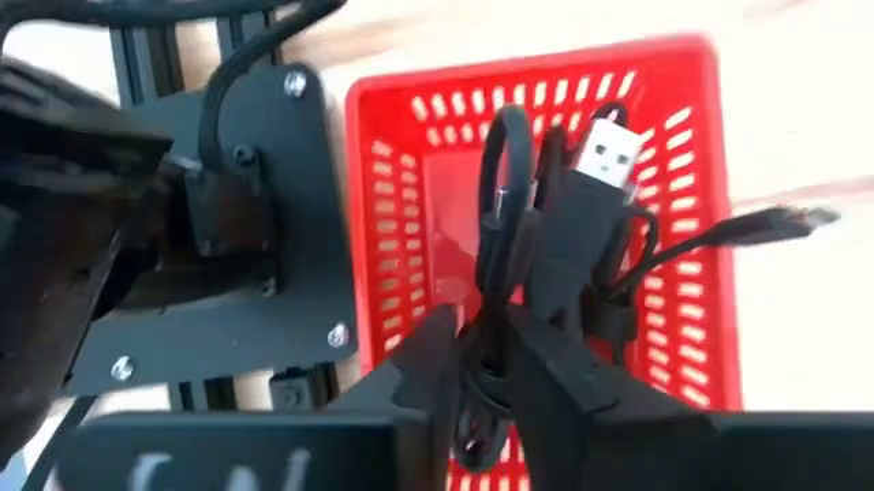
How far do I need to slide sideways to line up with the red basket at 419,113? Give it in millimetres.
left: 18 millimeters
For the fingers to point straight at the plug at 615,143, how much horizontal and vertical travel is needed? Give it in millimetres.
right: 45 millimeters / up: 39 millimeters
How far above or below the gripper's pointing line does the red basket sit in the in-hand camera? Give it in millimetres.
up: 47 millimeters
Tell me how much farther the gripper must advance to line up with the red basket. Give it in millimetres.
approximately 71 millimeters
So how far away from us is the plug at 615,143 in this picture? Give it in millimetres.
approximately 139 millimeters
